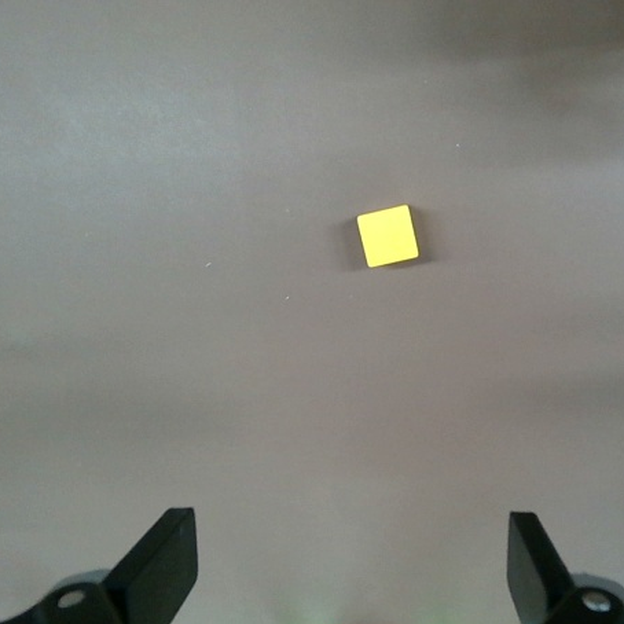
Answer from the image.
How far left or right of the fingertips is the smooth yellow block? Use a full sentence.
The TCP must translate sideways to align with the smooth yellow block, by 0.009m right.

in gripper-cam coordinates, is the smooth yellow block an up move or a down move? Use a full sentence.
In the gripper's camera frame, the direction toward the smooth yellow block is up.

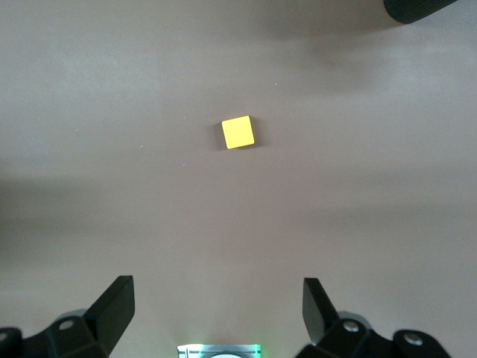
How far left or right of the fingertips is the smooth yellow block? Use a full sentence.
The TCP must translate sideways to align with the smooth yellow block, by 0.009m right.

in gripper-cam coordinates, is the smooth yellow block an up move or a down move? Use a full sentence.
In the gripper's camera frame, the direction toward the smooth yellow block is up.

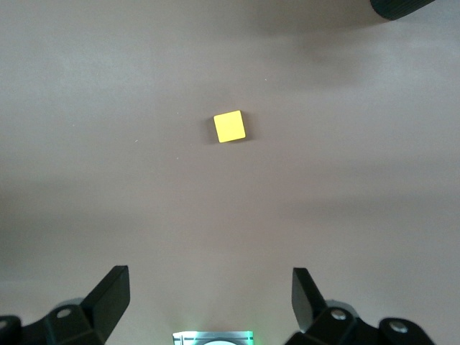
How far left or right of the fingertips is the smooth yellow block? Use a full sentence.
The TCP must translate sideways to align with the smooth yellow block, by 0.009m right.

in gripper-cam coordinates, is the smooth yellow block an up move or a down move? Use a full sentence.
In the gripper's camera frame, the direction toward the smooth yellow block is up.

